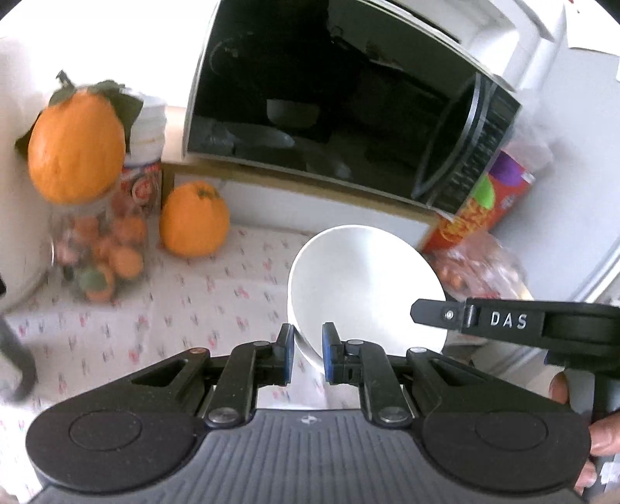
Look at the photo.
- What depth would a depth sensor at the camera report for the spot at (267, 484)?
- 3.9 cm
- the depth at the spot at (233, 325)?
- 31.0 cm
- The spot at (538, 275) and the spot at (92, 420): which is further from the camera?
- the spot at (538, 275)
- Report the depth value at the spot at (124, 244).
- 26.8 cm
